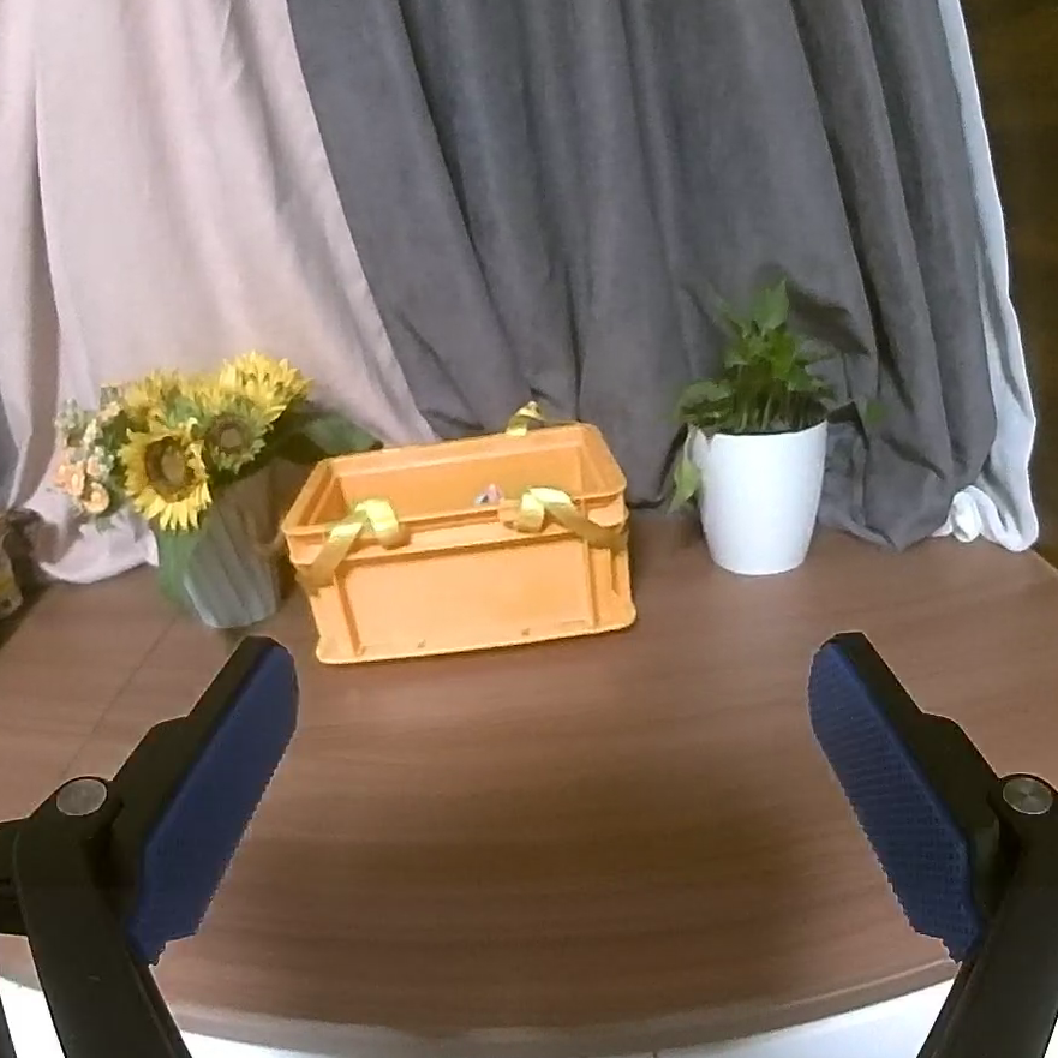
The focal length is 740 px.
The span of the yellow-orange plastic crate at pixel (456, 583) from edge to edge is 0.277 metres.
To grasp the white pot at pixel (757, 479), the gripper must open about 0.117 metres.
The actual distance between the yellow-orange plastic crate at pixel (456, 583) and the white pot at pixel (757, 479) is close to 0.286 metres.
